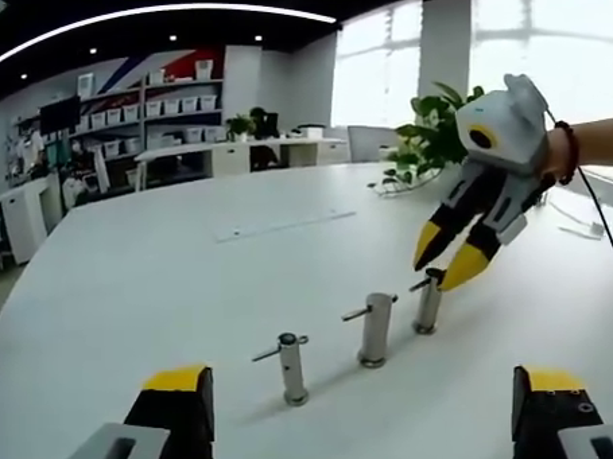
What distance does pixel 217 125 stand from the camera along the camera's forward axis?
5.07 m

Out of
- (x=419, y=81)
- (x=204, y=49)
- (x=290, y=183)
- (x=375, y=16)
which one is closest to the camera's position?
(x=290, y=183)

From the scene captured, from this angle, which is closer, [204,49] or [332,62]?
[332,62]

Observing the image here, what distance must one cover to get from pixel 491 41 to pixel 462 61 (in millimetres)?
384

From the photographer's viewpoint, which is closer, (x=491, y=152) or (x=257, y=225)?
(x=491, y=152)

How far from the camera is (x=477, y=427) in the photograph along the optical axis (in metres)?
0.14

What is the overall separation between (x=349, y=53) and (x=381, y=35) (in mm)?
763

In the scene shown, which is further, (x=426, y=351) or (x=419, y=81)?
(x=419, y=81)

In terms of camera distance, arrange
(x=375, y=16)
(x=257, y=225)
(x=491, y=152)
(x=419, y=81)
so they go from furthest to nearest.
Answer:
(x=375, y=16), (x=419, y=81), (x=257, y=225), (x=491, y=152)

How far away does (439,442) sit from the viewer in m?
0.14

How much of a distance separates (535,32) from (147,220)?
2.95 m

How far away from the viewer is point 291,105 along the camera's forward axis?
5600 mm

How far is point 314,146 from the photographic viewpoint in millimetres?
3536

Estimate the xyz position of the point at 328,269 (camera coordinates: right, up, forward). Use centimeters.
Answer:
(2.8, -5.3, 37.5)

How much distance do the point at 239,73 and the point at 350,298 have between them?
586.7 cm

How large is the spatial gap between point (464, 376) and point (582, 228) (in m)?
0.79

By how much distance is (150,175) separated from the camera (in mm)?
3686

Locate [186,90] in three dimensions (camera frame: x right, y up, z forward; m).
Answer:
(-2.354, 2.587, 4.602)

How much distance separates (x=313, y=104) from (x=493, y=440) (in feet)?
17.67

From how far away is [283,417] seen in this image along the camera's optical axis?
0.561ft

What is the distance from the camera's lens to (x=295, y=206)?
649 millimetres

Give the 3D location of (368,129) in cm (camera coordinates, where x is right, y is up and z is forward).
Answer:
(38.8, 66.1, 176.8)

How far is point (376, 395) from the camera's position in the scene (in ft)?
0.61
